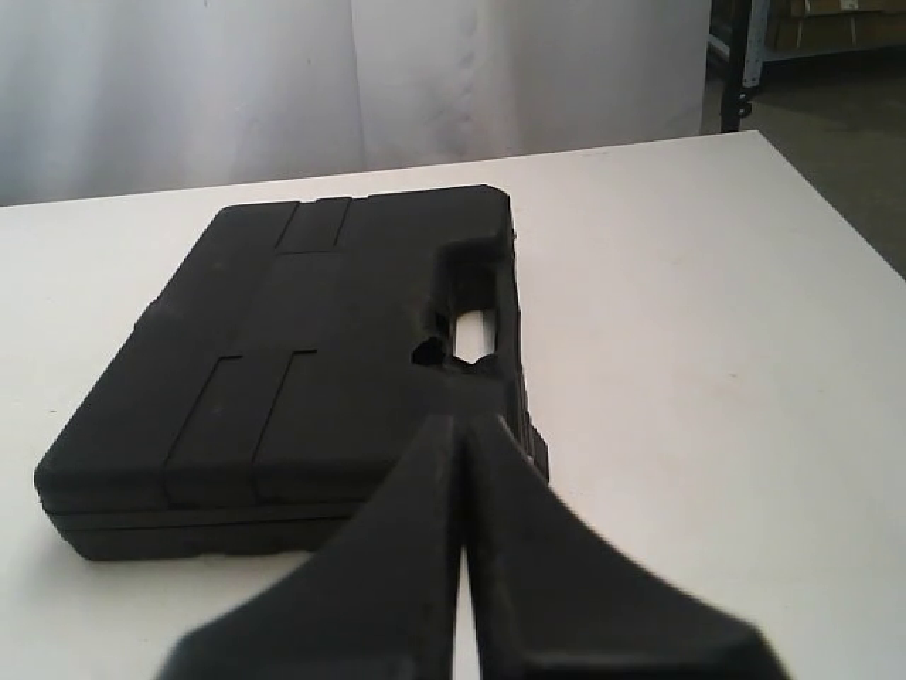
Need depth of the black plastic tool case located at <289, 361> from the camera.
approximately 35.0cm

